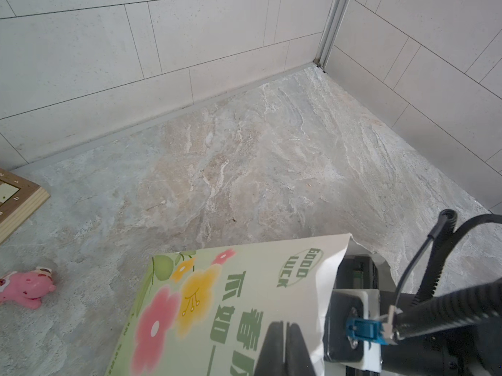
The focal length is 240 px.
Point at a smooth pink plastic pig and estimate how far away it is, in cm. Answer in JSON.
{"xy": [19, 287], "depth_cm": 30.5}
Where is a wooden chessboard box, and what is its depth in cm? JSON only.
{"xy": [5, 199], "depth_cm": 35.4}
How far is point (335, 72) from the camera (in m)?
0.816
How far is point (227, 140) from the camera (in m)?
0.539
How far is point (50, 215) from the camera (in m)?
0.384
